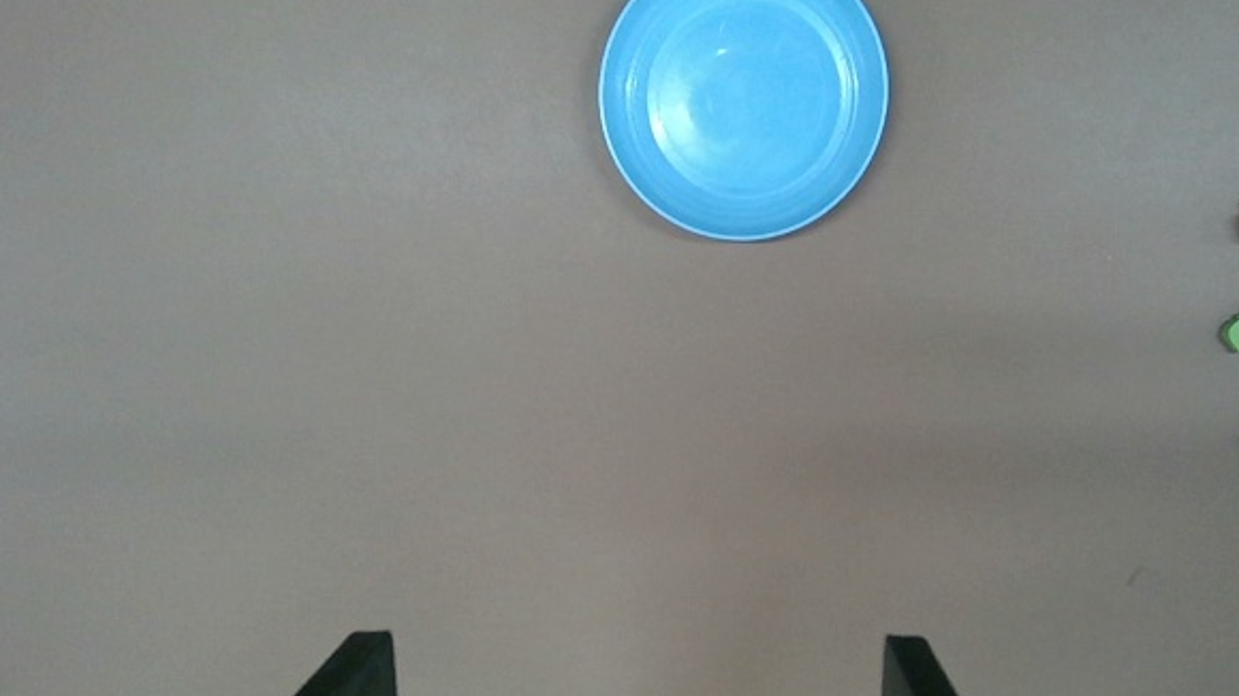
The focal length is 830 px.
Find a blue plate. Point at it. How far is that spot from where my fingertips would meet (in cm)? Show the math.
Where the fingertips would meet: at (638, 682), depth ≈ 16.4 cm
Blue plate: at (742, 84), depth ≈ 58.6 cm
Forward = object depth - fingertip depth = 58.6 - 16.4 = 42.2 cm
Right of the fingertips ≈ 4.7 cm
Down from the fingertips ≈ -26.5 cm
Total distance = √(forward² + right² + down²) = √(42.2² + 4.7² + (-26.5)²) = 50.1 cm
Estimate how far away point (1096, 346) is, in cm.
61.8
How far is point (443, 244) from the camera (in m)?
0.623
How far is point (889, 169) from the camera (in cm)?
59.9
